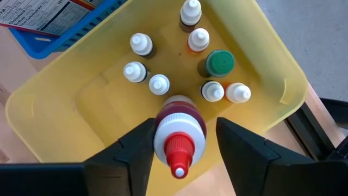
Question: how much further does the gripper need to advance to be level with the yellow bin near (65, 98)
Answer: 2.7 inches

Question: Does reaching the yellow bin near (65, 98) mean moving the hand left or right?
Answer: Left

